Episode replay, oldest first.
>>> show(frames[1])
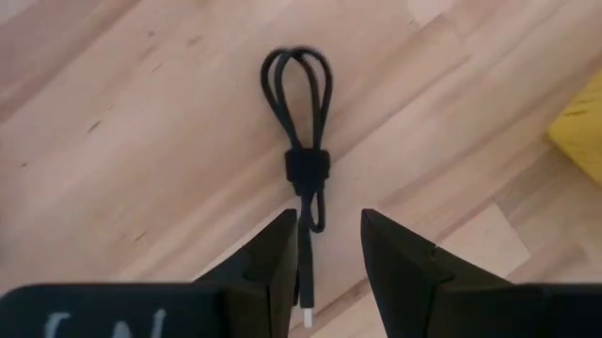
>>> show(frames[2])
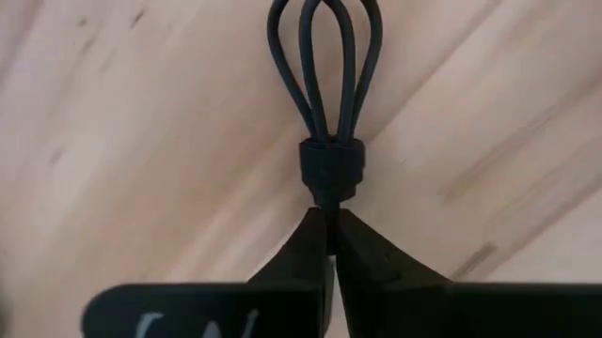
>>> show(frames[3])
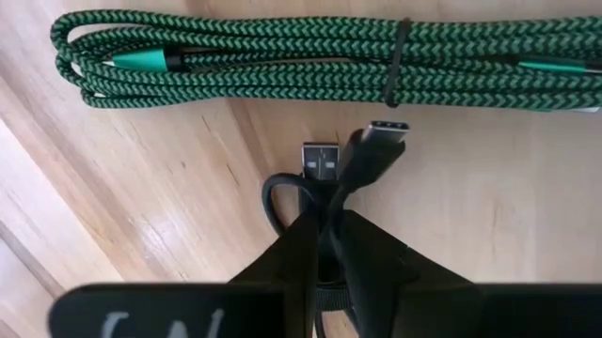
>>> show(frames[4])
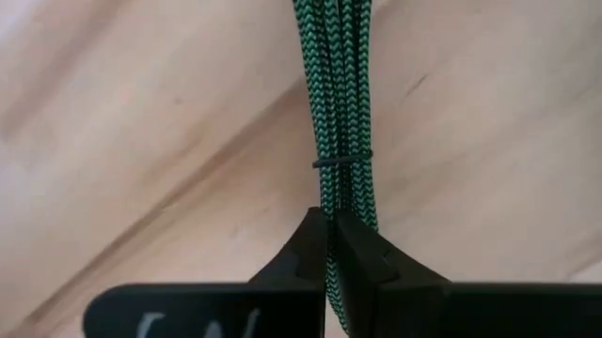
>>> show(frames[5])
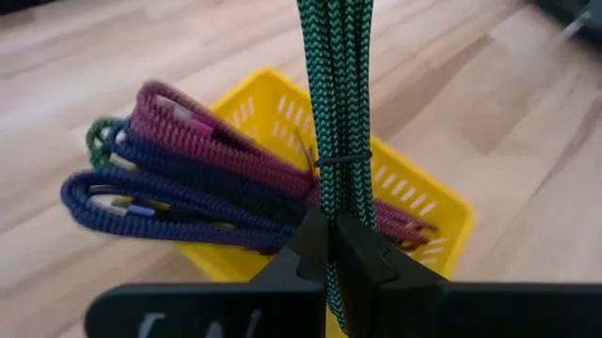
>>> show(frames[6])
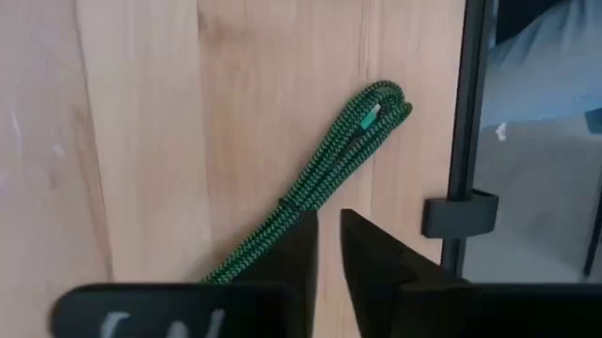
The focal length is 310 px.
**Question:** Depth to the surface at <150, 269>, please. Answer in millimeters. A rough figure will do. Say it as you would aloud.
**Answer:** one hundred fifty-three millimetres

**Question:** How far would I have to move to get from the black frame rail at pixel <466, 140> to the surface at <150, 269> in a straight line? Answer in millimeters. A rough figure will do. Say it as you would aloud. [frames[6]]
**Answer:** two hundred nine millimetres

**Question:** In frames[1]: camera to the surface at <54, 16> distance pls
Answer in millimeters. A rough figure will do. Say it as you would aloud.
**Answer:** one hundred thirty-one millimetres

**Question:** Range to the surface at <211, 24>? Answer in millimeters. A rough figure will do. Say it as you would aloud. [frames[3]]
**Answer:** eighty-five millimetres

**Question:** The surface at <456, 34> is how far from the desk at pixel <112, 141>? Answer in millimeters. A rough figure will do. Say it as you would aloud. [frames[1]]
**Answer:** one hundred seventy-two millimetres

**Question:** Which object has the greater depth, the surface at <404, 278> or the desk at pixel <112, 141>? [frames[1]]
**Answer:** the desk at pixel <112, 141>

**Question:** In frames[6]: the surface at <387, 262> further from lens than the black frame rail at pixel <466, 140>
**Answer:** no

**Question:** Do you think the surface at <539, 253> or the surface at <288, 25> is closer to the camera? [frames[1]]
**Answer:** the surface at <288, 25>

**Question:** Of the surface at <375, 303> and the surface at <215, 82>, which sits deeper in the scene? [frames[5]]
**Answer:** the surface at <215, 82>

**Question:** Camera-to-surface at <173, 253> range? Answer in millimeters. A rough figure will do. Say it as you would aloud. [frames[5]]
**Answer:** one hundred eighty-six millimetres

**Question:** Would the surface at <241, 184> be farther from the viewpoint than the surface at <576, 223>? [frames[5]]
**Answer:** no

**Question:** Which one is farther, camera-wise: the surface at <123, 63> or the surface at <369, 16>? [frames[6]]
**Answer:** the surface at <369, 16>

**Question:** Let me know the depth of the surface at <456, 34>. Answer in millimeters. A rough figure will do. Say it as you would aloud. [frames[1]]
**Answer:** one hundred forty-six millimetres

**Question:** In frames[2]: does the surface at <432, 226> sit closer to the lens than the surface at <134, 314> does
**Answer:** no

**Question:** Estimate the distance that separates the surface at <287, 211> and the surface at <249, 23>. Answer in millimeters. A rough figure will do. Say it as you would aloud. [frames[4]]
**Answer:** seventy-eight millimetres

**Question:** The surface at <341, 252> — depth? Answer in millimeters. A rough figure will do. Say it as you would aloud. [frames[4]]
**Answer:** eighty-four millimetres

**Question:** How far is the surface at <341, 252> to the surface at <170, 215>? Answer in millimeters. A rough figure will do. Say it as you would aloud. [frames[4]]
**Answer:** eighty-seven millimetres

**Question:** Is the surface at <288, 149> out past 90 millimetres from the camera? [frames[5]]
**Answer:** yes

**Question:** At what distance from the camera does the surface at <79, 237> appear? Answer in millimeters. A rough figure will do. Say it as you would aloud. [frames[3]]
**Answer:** one hundred thirty-eight millimetres

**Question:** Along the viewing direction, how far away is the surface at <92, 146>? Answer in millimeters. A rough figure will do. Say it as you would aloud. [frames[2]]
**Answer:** one hundred nine millimetres

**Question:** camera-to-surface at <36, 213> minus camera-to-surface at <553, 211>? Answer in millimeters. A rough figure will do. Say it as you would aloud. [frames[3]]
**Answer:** thirty-three millimetres

